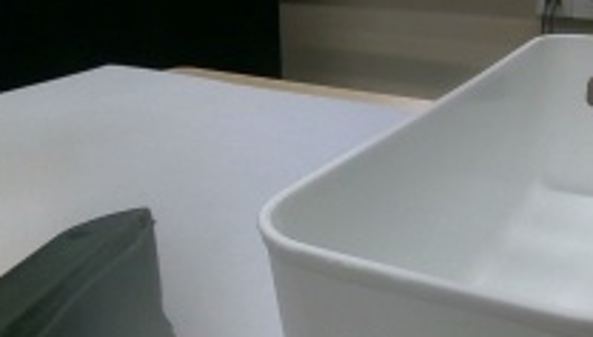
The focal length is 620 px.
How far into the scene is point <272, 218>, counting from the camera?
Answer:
Point <272, 218> sits about 0.153 meters away.
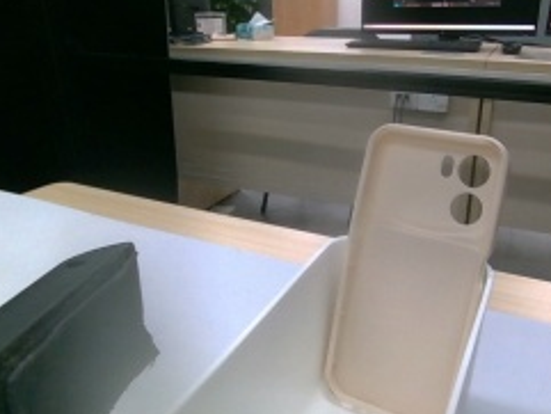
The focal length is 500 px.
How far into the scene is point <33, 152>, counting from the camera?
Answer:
Point <33, 152> sits about 1.677 meters away.
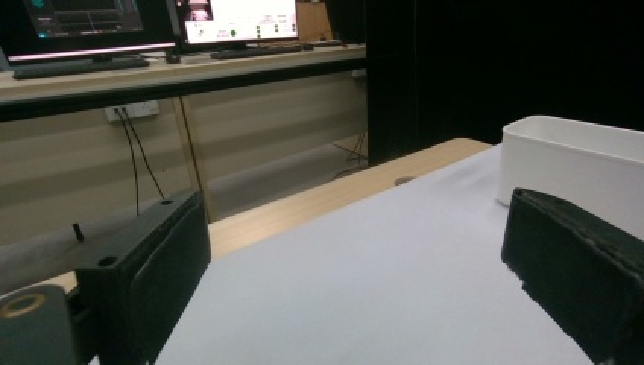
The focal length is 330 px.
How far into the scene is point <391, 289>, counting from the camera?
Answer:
Point <391, 289> sits about 0.291 meters away.
